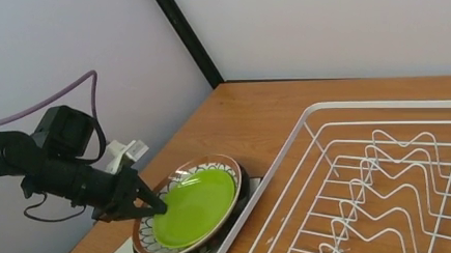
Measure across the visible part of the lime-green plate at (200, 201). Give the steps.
Actual span ≈ 15.6 cm
Opposite edges: (159, 242), (228, 173)
Span in the image = √((228 - 159)² + (242 - 173)²) = 98 px
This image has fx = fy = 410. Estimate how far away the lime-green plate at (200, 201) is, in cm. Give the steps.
Distance = focal length × actual span / span in the image = 410 × 15.6 / 98 = 65.3 cm
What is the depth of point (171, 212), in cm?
69.3
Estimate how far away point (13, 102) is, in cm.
77.0
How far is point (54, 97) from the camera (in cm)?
81.9
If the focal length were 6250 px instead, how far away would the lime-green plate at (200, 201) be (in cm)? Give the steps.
Distance = focal length × actual span / span in the image = 6250 × 15.6 / 98 = 994.9 cm
